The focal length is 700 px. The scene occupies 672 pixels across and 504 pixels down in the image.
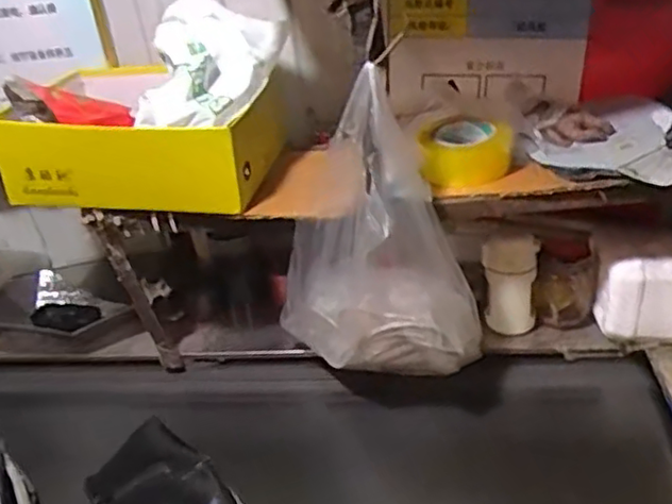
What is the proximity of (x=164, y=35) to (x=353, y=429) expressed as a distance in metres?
0.576

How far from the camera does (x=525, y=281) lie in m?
1.053

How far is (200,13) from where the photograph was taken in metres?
0.930

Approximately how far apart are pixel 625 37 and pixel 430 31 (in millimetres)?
299

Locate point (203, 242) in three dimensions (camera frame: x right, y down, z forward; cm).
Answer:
(-21.5, -1.5, 114.9)

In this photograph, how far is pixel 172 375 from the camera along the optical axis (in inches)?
42.65

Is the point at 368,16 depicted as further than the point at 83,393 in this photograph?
No

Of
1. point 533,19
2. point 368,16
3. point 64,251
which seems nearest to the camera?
point 368,16

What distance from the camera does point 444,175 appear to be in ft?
3.099

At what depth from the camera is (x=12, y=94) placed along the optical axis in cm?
91.0

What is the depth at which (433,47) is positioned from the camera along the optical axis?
1049 mm

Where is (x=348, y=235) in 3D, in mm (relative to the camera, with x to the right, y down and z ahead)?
(16, -21, 904)

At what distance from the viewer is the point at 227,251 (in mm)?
1186

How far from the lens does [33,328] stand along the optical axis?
115.4 centimetres

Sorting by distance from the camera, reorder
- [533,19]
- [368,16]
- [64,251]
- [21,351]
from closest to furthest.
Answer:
[368,16], [533,19], [21,351], [64,251]

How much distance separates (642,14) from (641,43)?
0.152 ft

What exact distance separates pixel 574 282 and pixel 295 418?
460mm

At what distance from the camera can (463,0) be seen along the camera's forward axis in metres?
1.039

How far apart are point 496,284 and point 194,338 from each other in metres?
0.478

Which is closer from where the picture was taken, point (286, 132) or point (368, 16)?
point (368, 16)

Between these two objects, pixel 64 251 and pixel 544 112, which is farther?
pixel 64 251

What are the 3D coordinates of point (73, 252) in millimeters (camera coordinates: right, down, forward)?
(-483, 1, 1310)

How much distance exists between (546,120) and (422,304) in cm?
30.8
